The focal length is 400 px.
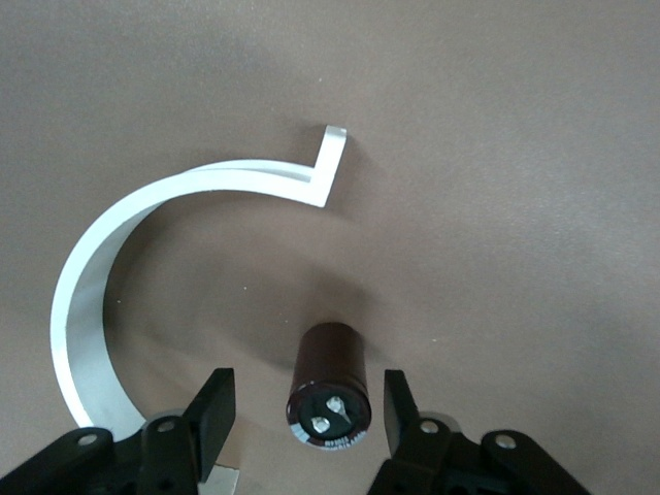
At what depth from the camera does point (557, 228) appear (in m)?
0.161

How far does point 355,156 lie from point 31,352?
173mm

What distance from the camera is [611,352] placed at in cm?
17.5

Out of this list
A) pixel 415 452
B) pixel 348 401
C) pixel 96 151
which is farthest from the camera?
pixel 96 151

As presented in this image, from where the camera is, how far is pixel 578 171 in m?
0.154

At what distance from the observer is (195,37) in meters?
0.145

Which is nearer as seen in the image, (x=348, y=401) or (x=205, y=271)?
(x=348, y=401)

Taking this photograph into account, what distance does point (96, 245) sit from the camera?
0.472ft

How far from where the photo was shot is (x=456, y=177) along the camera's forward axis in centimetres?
15.6

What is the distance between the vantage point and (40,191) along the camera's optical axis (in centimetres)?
16.3

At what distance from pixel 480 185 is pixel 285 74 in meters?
0.086

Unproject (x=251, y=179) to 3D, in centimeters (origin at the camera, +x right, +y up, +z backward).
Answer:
(-2.8, 2.4, -13.5)

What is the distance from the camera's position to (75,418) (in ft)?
0.544

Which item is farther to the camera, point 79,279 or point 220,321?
point 220,321

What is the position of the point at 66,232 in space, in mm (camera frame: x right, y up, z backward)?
(-113, 8, -167)

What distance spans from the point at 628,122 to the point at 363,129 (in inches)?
3.91

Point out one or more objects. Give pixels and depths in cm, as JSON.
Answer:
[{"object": "white bracket", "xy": [85, 278], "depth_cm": 15.2}, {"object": "capacitor", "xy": [328, 387], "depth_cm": 13.5}]

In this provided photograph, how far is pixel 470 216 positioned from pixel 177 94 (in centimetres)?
12.3
